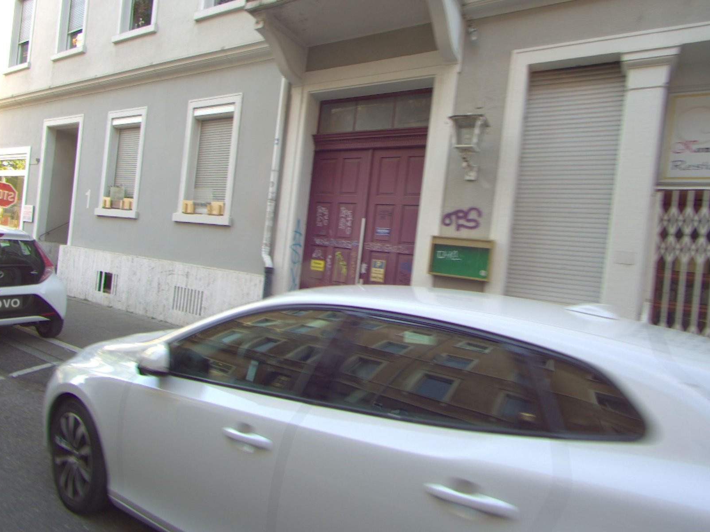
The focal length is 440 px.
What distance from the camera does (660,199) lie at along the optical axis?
4411 millimetres

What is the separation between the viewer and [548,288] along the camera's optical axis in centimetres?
483

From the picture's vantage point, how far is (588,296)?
4.64 m

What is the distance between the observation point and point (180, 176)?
26.5ft

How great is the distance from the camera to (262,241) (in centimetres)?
688

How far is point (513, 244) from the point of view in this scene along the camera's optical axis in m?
5.06

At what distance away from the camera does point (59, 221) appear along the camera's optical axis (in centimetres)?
1123

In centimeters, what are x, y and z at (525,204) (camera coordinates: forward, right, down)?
(501, 195, -68)

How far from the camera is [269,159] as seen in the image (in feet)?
22.7

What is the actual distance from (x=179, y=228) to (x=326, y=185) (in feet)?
9.94

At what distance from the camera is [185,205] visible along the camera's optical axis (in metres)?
7.88

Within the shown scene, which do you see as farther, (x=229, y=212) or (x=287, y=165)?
(x=229, y=212)

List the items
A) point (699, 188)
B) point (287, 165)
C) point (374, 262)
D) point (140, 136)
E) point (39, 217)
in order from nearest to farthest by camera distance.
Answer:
point (699, 188)
point (374, 262)
point (287, 165)
point (140, 136)
point (39, 217)

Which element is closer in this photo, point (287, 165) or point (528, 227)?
point (528, 227)

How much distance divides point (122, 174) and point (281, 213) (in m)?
4.71

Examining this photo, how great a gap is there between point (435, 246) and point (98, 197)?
774 cm

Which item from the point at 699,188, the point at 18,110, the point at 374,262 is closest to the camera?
the point at 699,188

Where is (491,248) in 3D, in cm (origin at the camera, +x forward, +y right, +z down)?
(493, 154, -19)

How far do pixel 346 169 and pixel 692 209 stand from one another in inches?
172

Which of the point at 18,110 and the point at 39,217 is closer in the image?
the point at 39,217

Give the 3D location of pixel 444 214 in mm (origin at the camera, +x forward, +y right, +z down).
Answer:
(5345, 1097, -606)

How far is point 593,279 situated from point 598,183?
983mm

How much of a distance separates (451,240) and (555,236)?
113cm
